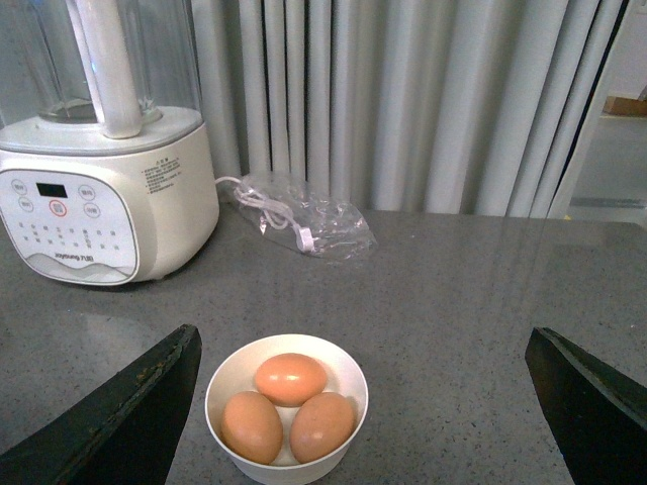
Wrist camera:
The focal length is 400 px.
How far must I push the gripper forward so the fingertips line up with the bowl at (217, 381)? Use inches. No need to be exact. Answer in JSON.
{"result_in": 5}
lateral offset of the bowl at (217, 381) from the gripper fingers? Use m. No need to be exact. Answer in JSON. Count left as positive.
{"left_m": 0.09}
